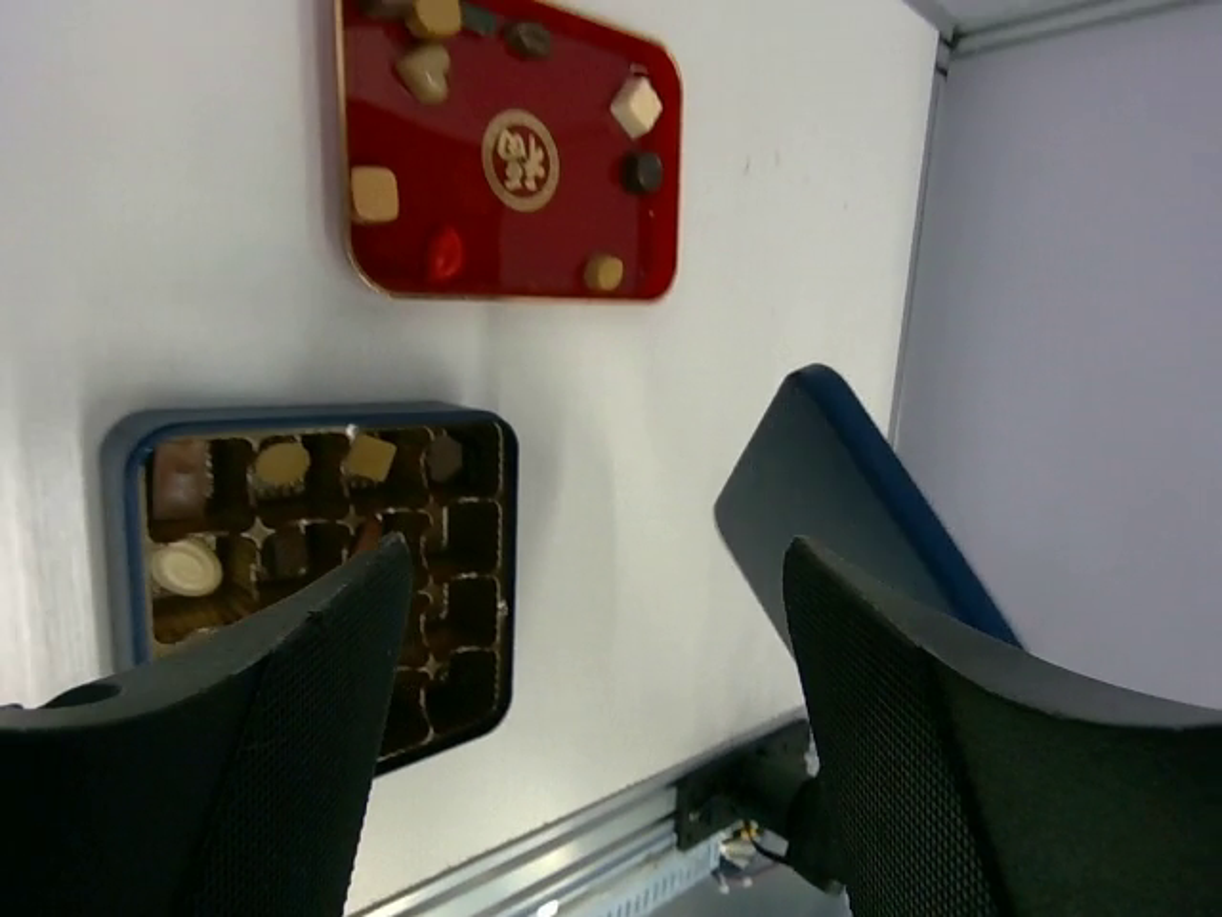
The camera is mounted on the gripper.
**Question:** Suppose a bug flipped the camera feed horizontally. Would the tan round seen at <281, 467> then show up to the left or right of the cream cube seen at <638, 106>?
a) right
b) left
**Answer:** a)

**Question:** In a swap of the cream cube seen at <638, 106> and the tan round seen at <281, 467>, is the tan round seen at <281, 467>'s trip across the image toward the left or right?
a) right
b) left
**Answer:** a)

